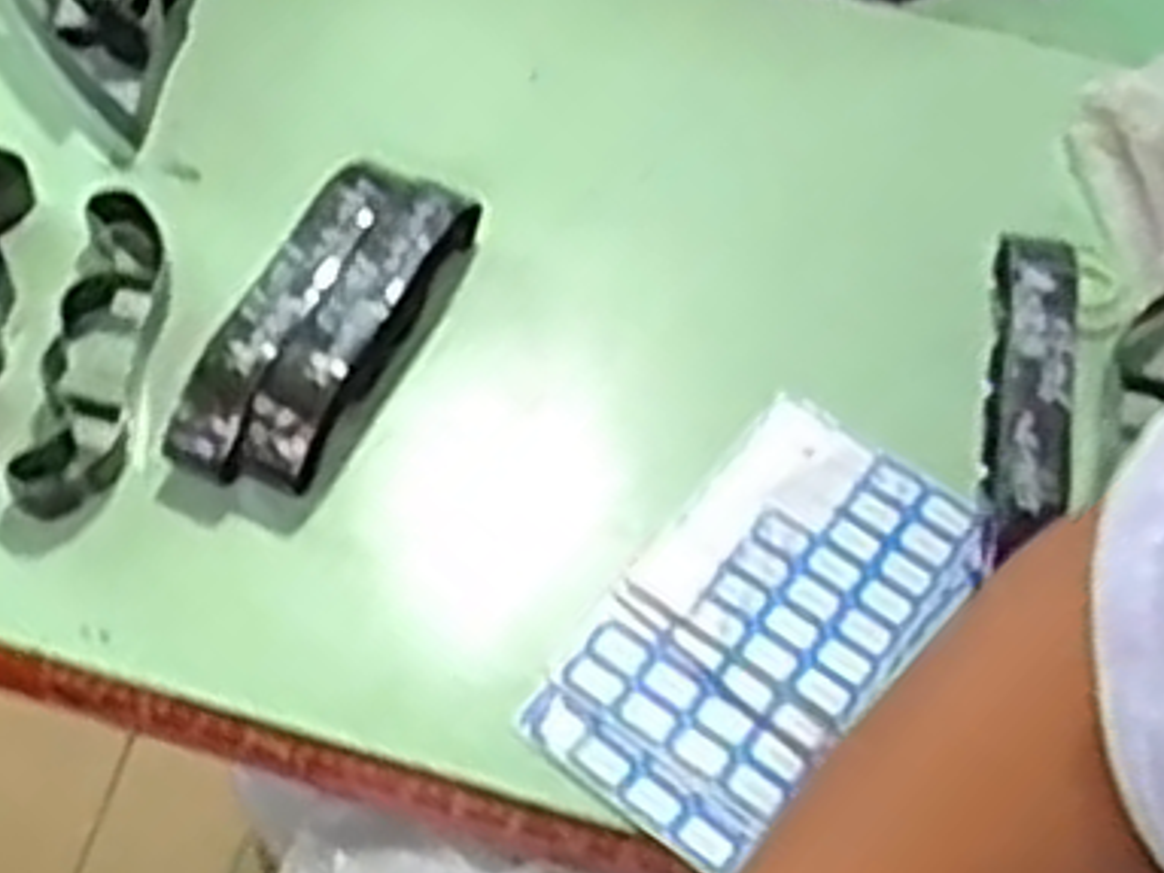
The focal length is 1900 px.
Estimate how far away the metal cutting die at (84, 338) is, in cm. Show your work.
Edge pixels: (144, 204), (48, 521)
Actual size ~ 16.6 cm
Size in the image = sqrt((144 - 48)**2 + (521 - 204)**2) = 331 px
Depth = focal length * actual size / size in the image = 1900 * 16.6 / 331 = 95.3 cm
